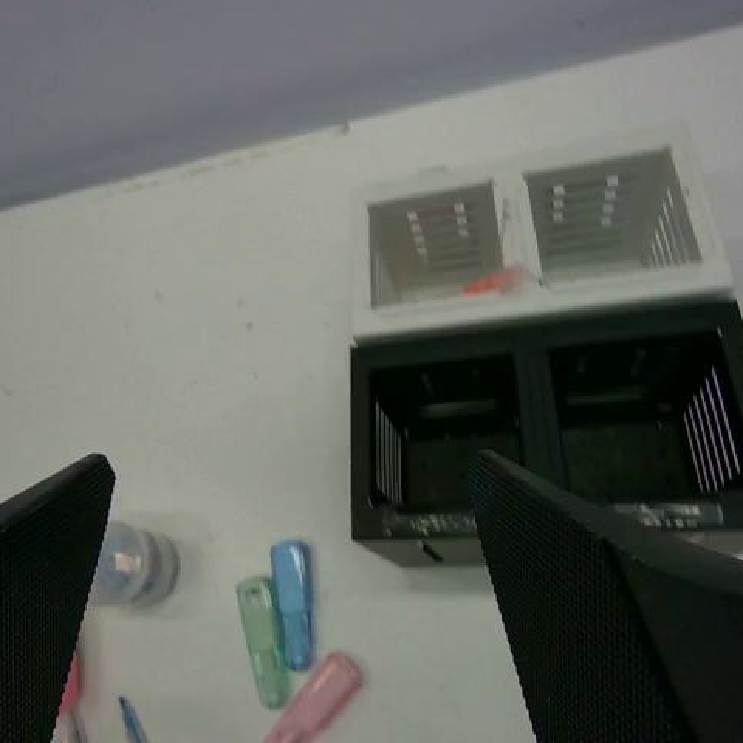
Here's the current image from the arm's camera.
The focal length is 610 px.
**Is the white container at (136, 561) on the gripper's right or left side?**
Should be left.

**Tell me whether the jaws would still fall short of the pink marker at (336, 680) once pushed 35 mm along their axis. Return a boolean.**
false

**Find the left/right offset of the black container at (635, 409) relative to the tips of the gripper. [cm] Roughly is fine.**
Something like 21 cm to the right.

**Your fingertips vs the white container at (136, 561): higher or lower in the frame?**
The fingertips are higher in the frame.

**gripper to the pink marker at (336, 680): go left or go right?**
My answer: right.

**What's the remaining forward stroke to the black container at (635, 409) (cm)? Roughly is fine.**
I'd say 14 cm.

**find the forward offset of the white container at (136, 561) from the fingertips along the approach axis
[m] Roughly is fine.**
About 0.09 m.

